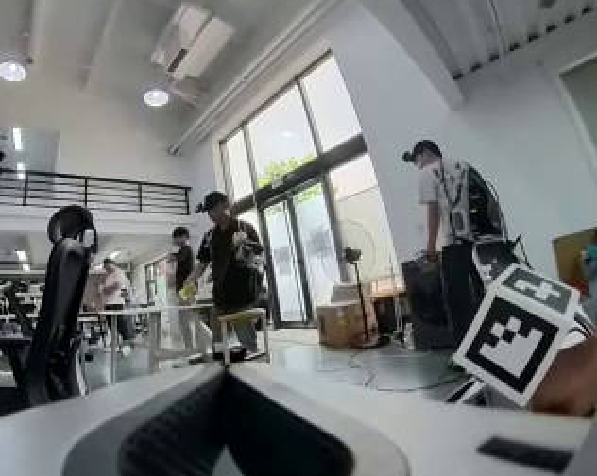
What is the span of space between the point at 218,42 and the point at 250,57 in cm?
74.4

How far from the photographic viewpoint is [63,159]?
4658 millimetres

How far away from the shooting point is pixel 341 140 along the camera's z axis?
15.200 ft

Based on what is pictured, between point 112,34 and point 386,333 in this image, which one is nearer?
point 386,333

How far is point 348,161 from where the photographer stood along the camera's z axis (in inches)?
179.45

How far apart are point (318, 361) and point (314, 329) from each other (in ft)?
6.328

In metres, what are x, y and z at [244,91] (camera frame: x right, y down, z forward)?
(-1.038, -3.149, 5.589)

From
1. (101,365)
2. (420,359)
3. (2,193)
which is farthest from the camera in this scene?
(2,193)

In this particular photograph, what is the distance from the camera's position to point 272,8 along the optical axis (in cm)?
466.1

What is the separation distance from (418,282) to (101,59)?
6991mm

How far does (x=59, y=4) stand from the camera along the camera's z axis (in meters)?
2.976

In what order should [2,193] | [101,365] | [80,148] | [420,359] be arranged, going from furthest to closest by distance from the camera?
[80,148]
[2,193]
[101,365]
[420,359]

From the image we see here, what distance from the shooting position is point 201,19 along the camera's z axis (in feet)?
12.825

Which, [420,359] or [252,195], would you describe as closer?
[420,359]

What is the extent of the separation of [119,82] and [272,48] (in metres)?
3.761

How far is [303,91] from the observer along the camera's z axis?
5064 millimetres

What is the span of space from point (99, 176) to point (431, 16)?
654.1cm

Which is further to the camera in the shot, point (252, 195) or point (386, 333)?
point (252, 195)

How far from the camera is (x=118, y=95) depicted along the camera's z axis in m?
5.576

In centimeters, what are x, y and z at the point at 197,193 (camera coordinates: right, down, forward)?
(-256.5, -115.6, 691.1)

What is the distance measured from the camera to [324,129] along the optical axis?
484.1cm

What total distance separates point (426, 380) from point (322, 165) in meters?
3.647

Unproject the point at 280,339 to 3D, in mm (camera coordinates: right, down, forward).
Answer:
(-243, 1606, 4420)
